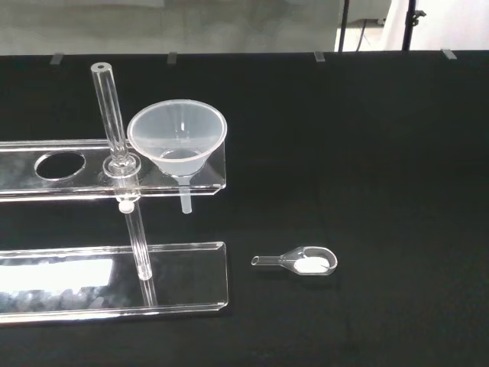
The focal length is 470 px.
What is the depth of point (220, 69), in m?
0.95
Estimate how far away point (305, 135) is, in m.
0.80
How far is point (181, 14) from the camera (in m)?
1.13
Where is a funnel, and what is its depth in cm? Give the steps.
Location: (177, 133)
Edges: (158, 167), (223, 117)
Apparent size = sqrt((223 - 158)^2 + (167 - 117)^2) = 82 px
Actual size ≈ 7.5 cm
Distance from the camera = focal length * actual size / apparent size = 470 * 7.5 / 82 = 43.0 cm
